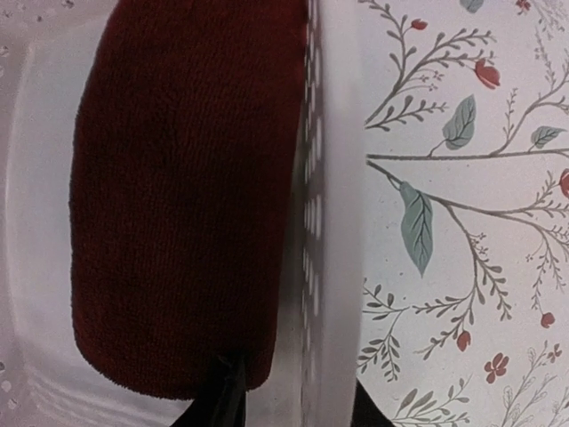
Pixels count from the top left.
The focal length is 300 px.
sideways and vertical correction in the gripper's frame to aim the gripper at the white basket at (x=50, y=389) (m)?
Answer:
The alignment correction needed for the white basket at (x=50, y=389) in the tool frame is 0.160 m left and 0.085 m down.
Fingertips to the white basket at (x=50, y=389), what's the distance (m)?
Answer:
The fingertips are 0.181 m from the white basket at (x=50, y=389).
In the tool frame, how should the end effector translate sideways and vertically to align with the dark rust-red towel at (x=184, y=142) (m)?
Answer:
The sideways and vertical offset from the gripper's axis to the dark rust-red towel at (x=184, y=142) is 0.030 m left and 0.068 m up.
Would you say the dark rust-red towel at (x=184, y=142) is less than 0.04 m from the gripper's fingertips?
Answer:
no
